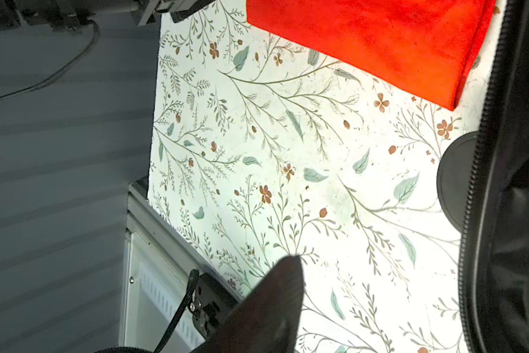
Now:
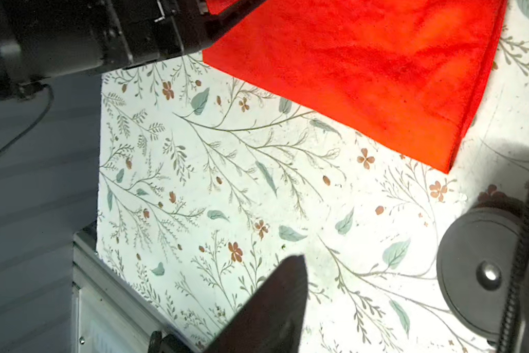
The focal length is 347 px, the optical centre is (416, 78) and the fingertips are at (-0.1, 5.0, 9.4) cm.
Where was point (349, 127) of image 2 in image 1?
[367, 72]
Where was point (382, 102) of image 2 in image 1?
[396, 46]
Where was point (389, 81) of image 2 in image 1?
[402, 26]
